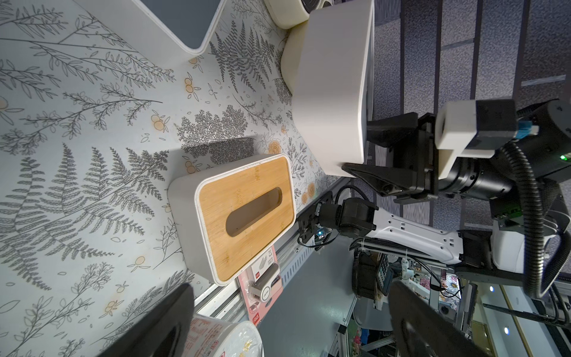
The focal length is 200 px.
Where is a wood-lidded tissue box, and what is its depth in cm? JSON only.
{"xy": [233, 203], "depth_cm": 24.4}
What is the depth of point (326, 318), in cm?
64.4
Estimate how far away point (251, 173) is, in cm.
26.9
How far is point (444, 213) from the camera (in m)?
0.683
